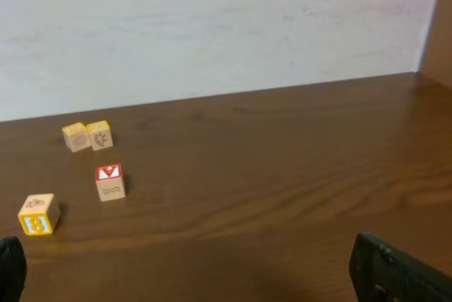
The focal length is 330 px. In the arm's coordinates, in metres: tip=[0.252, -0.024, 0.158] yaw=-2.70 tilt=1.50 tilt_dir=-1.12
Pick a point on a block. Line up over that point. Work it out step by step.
Block: at (38, 215)
Where the gripper would land: below the image
Gap right in the image ≈ -0.161 m
Gap up in the image ≈ 0.189 m
Image right, in the arm's axes = (cos(yaw), sin(yaw)) = (cos(-2.70), sin(-2.70)) = (-0.904, -0.427)
Image up, in the arm's axes = (-sin(yaw), cos(yaw)) = (0.427, -0.904)
Move = gap right * image right + gap up * image up = -0.161 * (-0.904, -0.427) + 0.189 * (0.427, -0.904) = (0.226, -0.102) m
Goal = tip + move = (0.252, -0.024) + (0.226, -0.102) = (0.478, -0.126) m
Length of the move = sqrt(0.226^2 + (-0.102)^2) = 0.248 m
Already lined up (within 0.02 m)? 0.248 >= 0.02, so no
